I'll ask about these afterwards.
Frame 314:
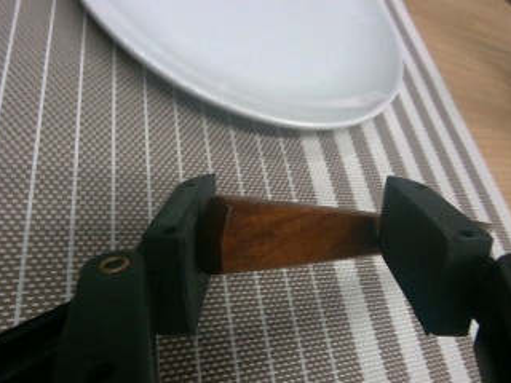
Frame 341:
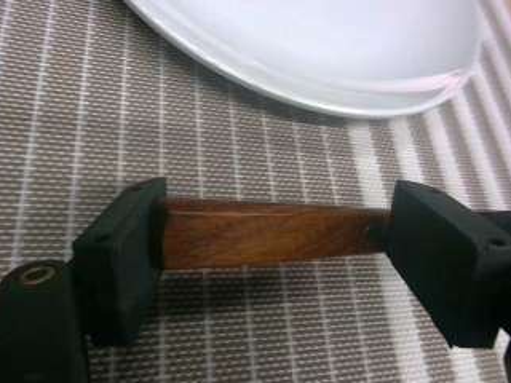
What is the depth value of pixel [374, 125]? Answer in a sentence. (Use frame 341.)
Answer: In camera coordinates, pixel [374, 125] has a depth of 15.3 cm.
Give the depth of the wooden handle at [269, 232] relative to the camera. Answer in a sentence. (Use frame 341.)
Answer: Looking through the camera, the wooden handle at [269, 232] is about 8.4 cm away.
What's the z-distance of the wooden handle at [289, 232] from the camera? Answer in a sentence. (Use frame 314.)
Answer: Measured from the camera, the wooden handle at [289, 232] is 9.4 cm away.
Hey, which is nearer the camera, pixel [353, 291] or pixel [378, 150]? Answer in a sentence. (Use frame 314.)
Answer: Of the two, pixel [353, 291] and pixel [378, 150], the one nearest the camera is pixel [353, 291].
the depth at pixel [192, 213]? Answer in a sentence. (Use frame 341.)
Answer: Pixel [192, 213] is at a depth of 7.9 cm.
